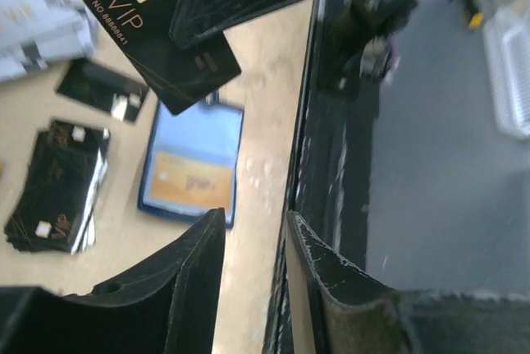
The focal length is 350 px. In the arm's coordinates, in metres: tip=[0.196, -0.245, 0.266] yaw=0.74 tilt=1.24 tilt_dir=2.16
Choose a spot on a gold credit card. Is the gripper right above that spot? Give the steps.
Gold credit card: at (191, 181)
Going straight down, the gripper lands at: (168, 263)
Gap right in the picture ≈ 0.013 m
Gap up in the picture ≈ 0.084 m
Picture right, in the arm's axes = (cos(yaw), sin(yaw)) = (cos(0.74), sin(0.74)) = (0.738, 0.674)
Picture up, in the arm's axes = (-sin(yaw), cos(yaw)) = (-0.674, 0.738)
Move = gap right · picture right + gap up · picture up = 0.013 · (0.738, 0.674) + 0.084 · (-0.674, 0.738) = (-0.047, 0.071) m
New position = tip + move = (0.196, -0.245) + (-0.047, 0.071) = (0.149, -0.174) m
Distance to move = √((-0.047)² + 0.071²) = 0.085 m
Lined up (within 0.02 m)? 0.085 ≥ 0.02, so no
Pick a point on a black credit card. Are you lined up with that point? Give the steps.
Black credit card: at (130, 2)
Going straight down, the gripper lands at: (168, 263)
Gap right in the picture ≈ -0.062 m
Gap up in the picture ≈ 0.107 m
Picture right, in the arm's axes = (cos(yaw), sin(yaw)) = (cos(0.74), sin(0.74)) = (0.738, 0.674)
Picture up, in the arm's axes = (-sin(yaw), cos(yaw)) = (-0.674, 0.738)
Move = gap right · picture right + gap up · picture up = -0.062 · (0.738, 0.674) + 0.107 · (-0.674, 0.738) = (-0.118, 0.037) m
New position = tip + move = (0.196, -0.245) + (-0.118, 0.037) = (0.078, -0.208) m
Distance to move = √((-0.118)² + 0.037²) = 0.124 m
Lined up (within 0.02 m)? 0.124 ≥ 0.02, so no
